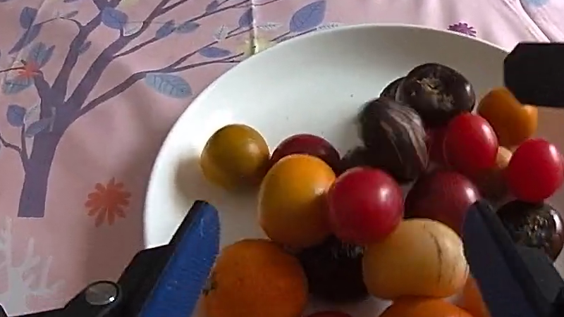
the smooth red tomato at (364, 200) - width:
2.9 centimetres
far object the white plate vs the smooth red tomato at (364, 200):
The white plate
